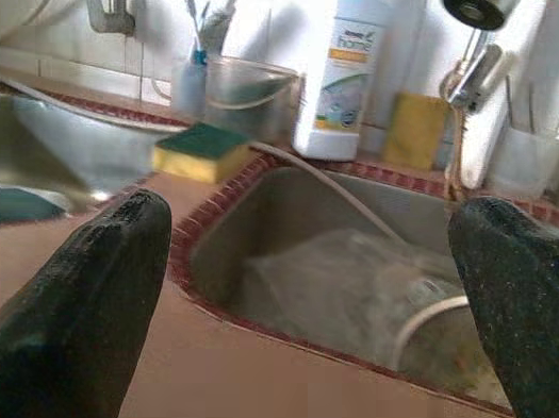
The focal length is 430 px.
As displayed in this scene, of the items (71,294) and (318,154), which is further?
(318,154)

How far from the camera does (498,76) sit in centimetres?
44.4

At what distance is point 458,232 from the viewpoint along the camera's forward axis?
10.0cm

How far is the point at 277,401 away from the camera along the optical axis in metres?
0.188

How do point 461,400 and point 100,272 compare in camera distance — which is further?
point 461,400

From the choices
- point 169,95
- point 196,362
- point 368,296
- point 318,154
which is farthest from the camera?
point 169,95

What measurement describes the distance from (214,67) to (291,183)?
0.523ft

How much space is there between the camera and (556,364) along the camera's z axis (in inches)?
2.66

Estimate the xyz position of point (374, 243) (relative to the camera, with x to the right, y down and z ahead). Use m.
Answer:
(0.102, 0.036, 0.467)

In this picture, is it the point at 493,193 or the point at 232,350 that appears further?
the point at 493,193

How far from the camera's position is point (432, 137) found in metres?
0.522

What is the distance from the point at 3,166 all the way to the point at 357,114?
51.7 cm

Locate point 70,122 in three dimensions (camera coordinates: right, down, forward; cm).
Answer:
(-28.9, -12.0, 58.7)

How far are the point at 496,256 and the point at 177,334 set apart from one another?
16.8 cm

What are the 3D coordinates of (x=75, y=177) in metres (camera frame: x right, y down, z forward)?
(-0.297, -0.047, 0.618)

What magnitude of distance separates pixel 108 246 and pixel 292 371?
15.6cm

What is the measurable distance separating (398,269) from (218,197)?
22.0cm

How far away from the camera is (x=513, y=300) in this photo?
0.256 feet

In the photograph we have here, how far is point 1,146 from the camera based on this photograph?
0.619 meters

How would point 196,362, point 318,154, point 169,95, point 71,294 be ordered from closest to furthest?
point 71,294, point 196,362, point 318,154, point 169,95

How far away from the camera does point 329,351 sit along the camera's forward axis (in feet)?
0.735

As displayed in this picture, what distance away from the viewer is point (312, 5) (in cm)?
53.1

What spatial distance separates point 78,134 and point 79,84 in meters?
0.120
